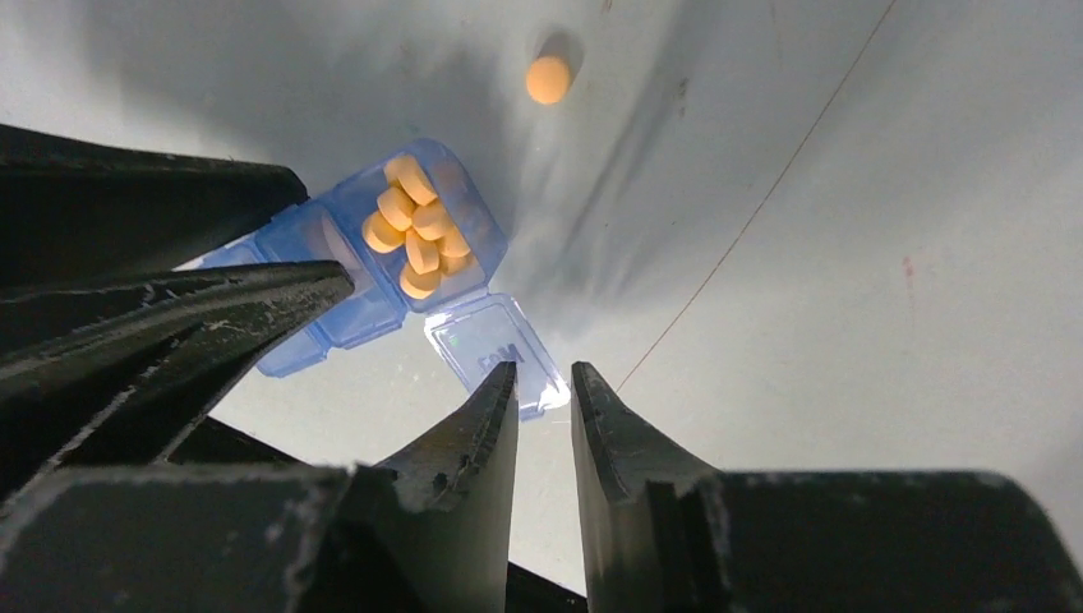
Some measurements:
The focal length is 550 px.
Hey, how wide's the tiny round orange pill at pixel (551,73)? I need it in m. No need to be exact. Answer in JSON.
Answer:
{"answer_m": 0.01}
Compare the depth of the translucent blue pill box and the tiny round orange pill at pixel (551,73). Which is farther? Answer in JSON.
Answer:
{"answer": "translucent blue pill box"}
